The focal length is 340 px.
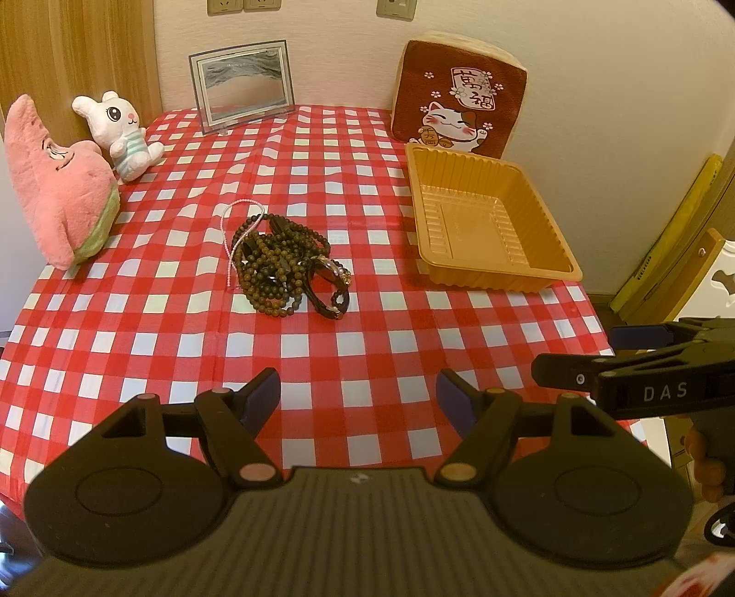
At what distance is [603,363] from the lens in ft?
0.445

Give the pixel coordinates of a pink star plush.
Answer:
[60,184]

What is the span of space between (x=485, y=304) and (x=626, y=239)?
1278mm

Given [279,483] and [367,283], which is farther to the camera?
[367,283]

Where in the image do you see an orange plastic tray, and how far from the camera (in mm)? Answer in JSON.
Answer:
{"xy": [487, 221], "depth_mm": 509}

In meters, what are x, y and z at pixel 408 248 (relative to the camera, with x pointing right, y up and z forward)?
(0.067, 0.057, 0.453)

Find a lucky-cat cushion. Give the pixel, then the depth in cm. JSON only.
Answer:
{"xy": [460, 99], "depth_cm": 56.1}

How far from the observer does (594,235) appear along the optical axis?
1.130 metres

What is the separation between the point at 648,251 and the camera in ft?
3.874

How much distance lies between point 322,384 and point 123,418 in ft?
0.810

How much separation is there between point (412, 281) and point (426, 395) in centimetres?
15.0

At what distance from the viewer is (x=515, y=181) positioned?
0.525m

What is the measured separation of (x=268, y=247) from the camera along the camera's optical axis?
38.7 centimetres

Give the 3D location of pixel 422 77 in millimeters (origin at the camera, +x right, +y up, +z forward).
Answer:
(121, 404, 553)

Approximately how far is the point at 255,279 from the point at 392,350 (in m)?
0.166

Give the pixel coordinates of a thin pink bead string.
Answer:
[230,230]

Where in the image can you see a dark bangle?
(332, 290)

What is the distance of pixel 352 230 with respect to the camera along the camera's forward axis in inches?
18.24

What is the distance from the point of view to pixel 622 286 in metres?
1.370

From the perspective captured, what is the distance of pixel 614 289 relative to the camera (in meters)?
1.394

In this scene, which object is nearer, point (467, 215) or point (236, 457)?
point (236, 457)

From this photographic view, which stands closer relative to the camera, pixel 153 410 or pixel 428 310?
pixel 153 410

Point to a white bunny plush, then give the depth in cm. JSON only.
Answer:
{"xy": [122, 133], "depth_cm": 42.1}
